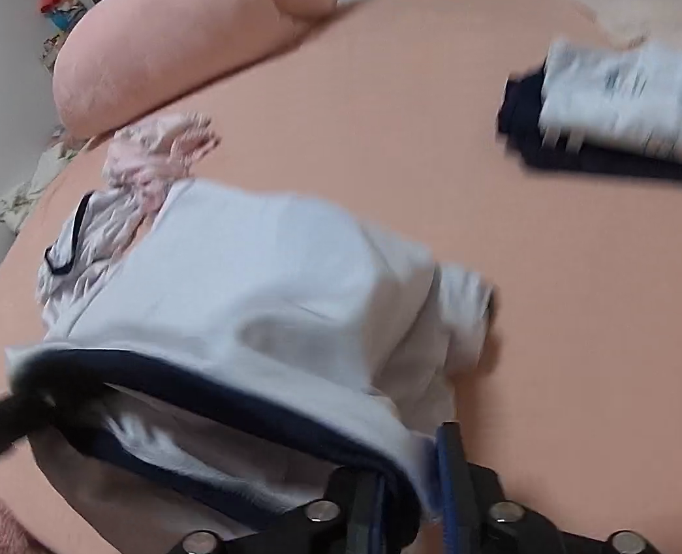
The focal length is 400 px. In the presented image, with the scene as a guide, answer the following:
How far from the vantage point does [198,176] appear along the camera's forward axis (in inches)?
20.26

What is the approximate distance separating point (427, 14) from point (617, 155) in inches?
25.56

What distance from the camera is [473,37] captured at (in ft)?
1.781

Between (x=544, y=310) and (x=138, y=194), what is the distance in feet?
1.662

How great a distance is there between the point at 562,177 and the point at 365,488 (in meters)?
0.288

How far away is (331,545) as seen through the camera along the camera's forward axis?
2.60 inches

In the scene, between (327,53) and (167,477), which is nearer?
(167,477)

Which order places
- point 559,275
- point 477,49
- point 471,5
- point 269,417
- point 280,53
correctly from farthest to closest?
point 280,53
point 471,5
point 477,49
point 559,275
point 269,417

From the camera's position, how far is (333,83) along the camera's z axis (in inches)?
22.06

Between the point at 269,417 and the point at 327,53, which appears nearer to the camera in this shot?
the point at 269,417

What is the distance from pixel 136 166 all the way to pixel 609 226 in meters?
0.554

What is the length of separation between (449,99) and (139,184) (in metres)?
0.405

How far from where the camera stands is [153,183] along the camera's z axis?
1.591 feet

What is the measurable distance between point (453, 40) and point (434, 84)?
189 millimetres

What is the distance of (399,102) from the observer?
447mm

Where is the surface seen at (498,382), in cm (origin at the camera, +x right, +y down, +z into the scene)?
(8.3, 5.5, 19.6)

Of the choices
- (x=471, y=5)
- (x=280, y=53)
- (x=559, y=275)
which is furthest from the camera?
(x=280, y=53)

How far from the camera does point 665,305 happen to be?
181mm

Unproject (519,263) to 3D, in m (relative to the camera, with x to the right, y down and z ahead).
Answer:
(0.114, -0.011, 0.241)

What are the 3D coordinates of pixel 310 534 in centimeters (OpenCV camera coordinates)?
(-0.8, 4.8, 6.5)

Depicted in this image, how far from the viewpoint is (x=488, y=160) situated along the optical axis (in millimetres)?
319

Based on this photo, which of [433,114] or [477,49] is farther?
[477,49]

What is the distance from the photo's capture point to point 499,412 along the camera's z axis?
7.30 inches
